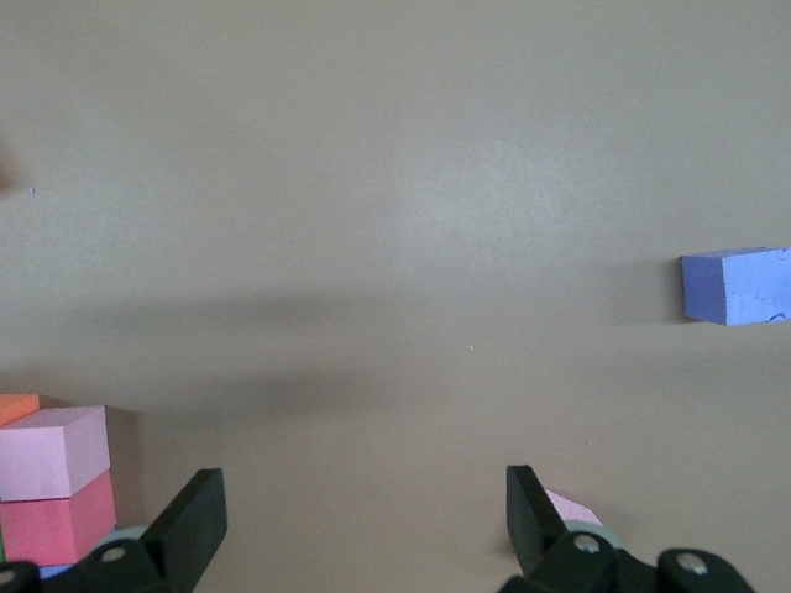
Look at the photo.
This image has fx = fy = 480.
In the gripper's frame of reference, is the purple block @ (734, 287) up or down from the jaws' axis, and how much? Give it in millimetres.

Up: 42 millimetres.

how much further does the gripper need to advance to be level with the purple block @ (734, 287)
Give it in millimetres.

Roughly 234 millimetres.

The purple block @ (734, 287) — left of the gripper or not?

No.

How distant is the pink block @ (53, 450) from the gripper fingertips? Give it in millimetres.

Roughly 375 millimetres.

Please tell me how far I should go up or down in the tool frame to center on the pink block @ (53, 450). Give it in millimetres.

Down: 96 millimetres.

